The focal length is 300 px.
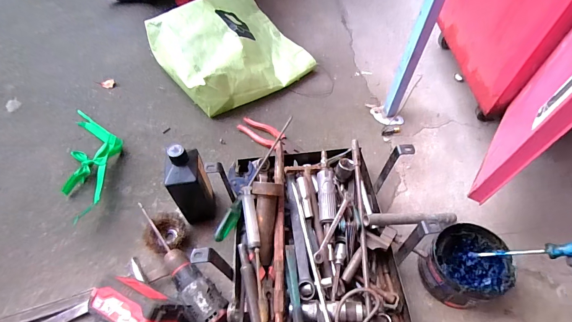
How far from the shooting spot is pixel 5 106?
2.244 ft

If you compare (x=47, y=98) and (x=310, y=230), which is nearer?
(x=310, y=230)

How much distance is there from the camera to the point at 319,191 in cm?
55.4

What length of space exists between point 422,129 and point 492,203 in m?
0.215

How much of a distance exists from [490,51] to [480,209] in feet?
1.026

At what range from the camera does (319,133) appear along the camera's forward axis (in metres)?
0.724

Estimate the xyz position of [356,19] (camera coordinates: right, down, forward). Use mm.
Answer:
(224, -446, 955)

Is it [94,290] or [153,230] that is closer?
[94,290]

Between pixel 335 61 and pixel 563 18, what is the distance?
49.5 centimetres

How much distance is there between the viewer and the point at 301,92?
78.9 centimetres

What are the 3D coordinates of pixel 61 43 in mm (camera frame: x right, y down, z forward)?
(-612, -321, 825)

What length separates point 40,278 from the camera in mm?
528

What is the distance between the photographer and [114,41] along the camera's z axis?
83.0 cm

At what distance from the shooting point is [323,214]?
1.743 ft

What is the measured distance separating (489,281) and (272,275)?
0.362 meters

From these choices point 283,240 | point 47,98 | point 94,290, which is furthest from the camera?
point 47,98

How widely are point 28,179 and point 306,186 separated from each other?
0.567 meters

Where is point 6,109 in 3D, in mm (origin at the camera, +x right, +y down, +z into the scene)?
(-629, -117, 681)

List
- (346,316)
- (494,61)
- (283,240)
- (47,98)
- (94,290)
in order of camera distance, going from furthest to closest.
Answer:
(47,98) → (494,61) → (283,240) → (346,316) → (94,290)

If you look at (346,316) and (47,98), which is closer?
(346,316)

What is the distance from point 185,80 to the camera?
0.684 m

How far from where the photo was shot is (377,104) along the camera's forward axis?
0.766 meters

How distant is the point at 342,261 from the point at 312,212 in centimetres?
9.7
